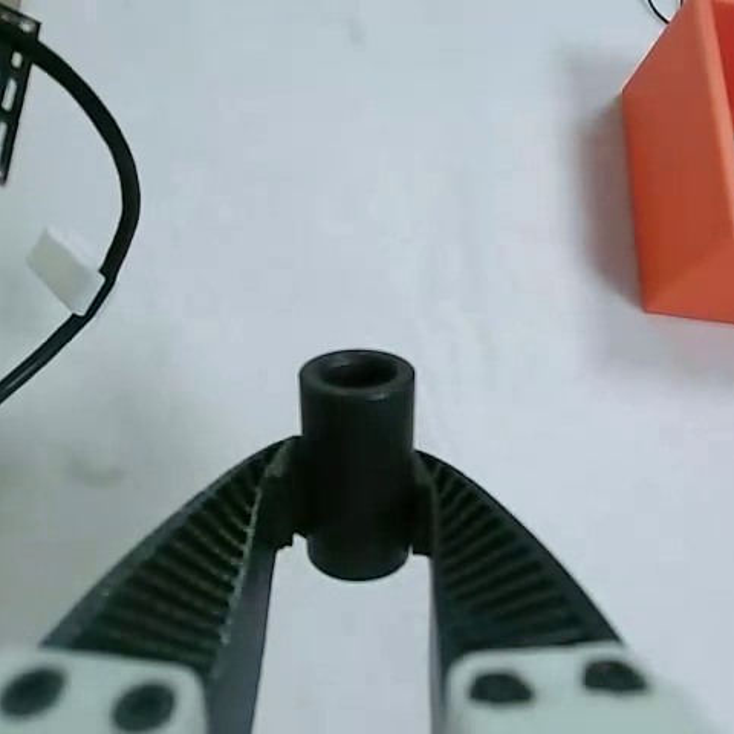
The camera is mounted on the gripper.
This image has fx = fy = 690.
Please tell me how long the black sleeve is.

4 centimeters

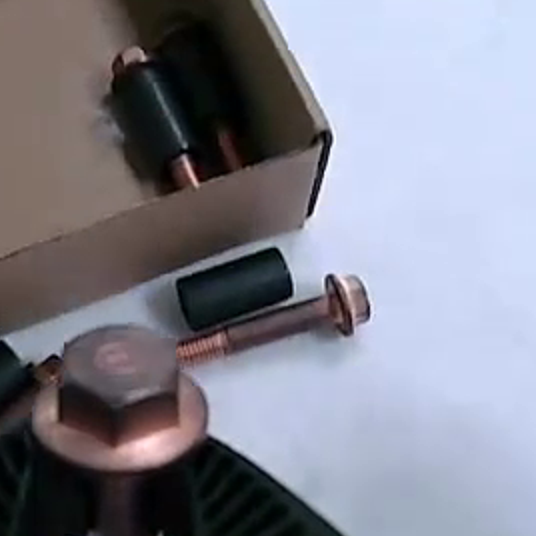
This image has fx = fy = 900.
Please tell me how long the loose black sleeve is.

4 centimeters

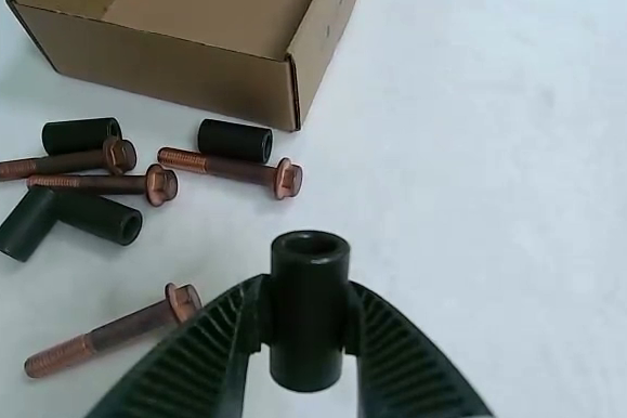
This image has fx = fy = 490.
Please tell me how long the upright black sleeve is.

5 centimeters

